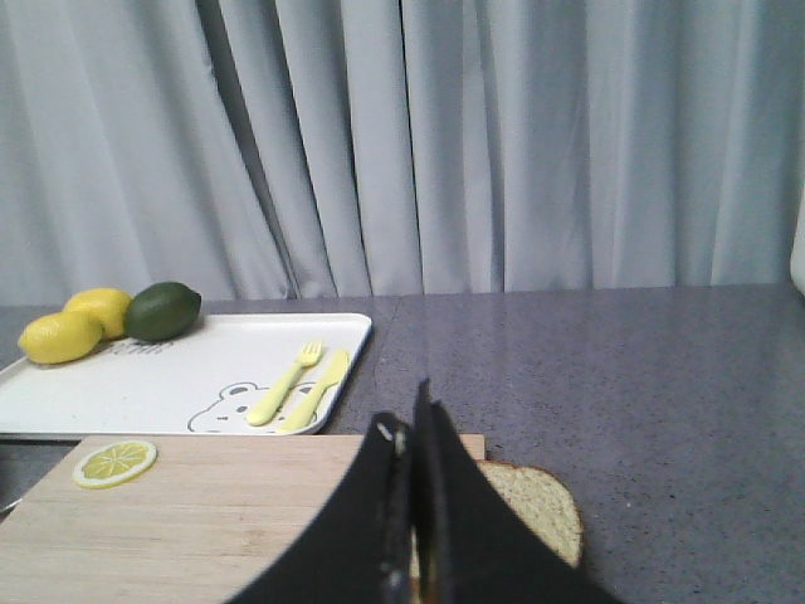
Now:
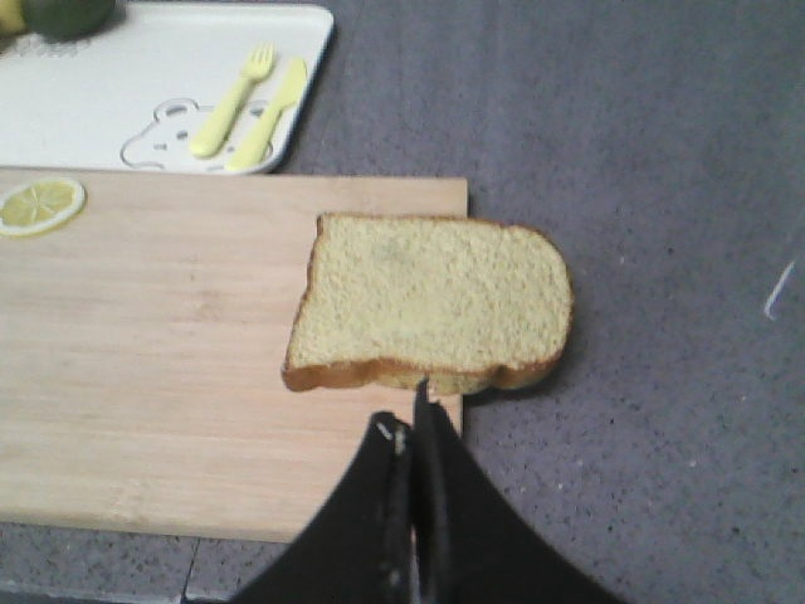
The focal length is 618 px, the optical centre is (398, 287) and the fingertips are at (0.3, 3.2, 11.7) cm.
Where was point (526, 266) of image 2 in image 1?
[538, 499]
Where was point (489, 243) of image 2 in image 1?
[504, 481]
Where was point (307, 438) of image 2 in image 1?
out of view
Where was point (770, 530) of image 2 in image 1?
out of view
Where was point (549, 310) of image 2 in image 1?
[560, 537]
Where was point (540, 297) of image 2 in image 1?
[552, 526]
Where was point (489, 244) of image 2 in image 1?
[504, 482]
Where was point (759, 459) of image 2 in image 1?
out of view
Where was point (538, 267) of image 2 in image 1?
[549, 501]
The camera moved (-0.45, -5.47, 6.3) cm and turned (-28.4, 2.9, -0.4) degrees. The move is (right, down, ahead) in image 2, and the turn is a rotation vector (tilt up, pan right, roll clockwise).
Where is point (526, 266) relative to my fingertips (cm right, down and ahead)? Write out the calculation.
In image 1: (538, 499)
Lens distortion: small
With the camera's turn undone = (538, 499) rotated by (28.4, -2.9, 0.4) degrees = (499, 184)
Shift in y = 184 − 266 = -82 px
Pixels from centre = 184 − 287 = -103 px
Depth = (focal length × move down − pixels from centre × move ahead) / shift = (618 × (-5.47) − (-103) × 6.3) / (-82) = (-3380.46 − (-648.9)) / (-82) = -2731.56 / (-82) = 33.3 cm
Right of the camera = (x − centre x) × depth / focal length = (526 − 398) × 33.3 / 618 = 6.9 cm
Down from the camera = (y − centre y) × depth / focal length = (266 − 287) × 33.3 / 618 = -1.1 cm
Offset = (right, down, depth) − fingertips = (6.9, -1.1, 33.3) − (0.3, 3.2, 11.7) = (6.6, -4.3, 21.6) cm
Between the fingers? no
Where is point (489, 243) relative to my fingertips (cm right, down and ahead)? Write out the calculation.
In image 1: (504, 481)
Lens distortion: small
With the camera's turn undone = (504, 481) rotated by (28.4, -2.9, 0.4) degrees = (469, 167)
Shift in y = 167 − 243 = -76 px
Pixels from centre = 167 − 287 = -120 px
Depth = (focal length × move down − pixels from centre × move ahead) / shift = (618 × (-5.47) − (-120) × 6.3) / (-76) = (-3380.46 − (-756)) / (-76) = -2624.46 / (-76) = 34.5 cm
Right of the camera = (x − centre x) × depth / focal length = (489 − 398) × 34.5 / 618 = 5.1 cm
Down from the camera = (y − centre y) × depth / focal length = (243 − 287) × 34.5 / 618 = -2.5 cm
Offset = (right, down, depth) − fingertips = (5.1, -2.5, 34.5) − (0.3, 3.2, 11.7) = (4.8, -5.7, 22.8) cm
Between the fingers? no
